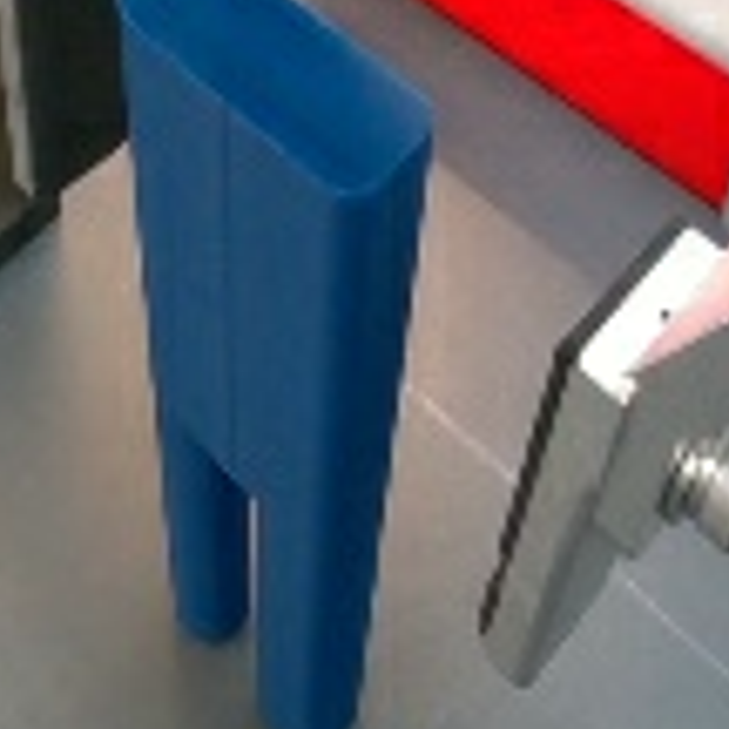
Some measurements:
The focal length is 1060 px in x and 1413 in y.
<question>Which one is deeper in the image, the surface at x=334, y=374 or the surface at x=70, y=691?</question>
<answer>surface at x=70, y=691</answer>
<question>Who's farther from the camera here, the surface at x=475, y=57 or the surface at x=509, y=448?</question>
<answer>surface at x=475, y=57</answer>
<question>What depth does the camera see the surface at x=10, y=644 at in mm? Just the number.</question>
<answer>190</answer>
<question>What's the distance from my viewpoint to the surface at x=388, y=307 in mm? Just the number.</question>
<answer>122</answer>
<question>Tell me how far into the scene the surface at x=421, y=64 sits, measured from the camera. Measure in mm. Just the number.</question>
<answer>281</answer>
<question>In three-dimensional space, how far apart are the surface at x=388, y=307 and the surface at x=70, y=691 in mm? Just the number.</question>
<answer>98</answer>
